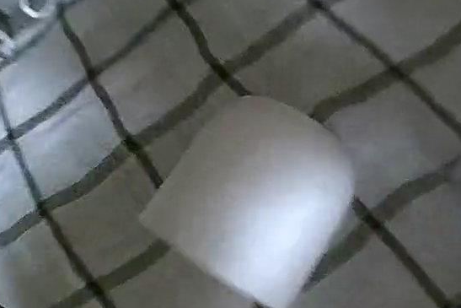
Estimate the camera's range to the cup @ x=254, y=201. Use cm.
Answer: approx. 17.8 cm
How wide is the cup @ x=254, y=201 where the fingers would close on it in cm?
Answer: approx. 6.3 cm
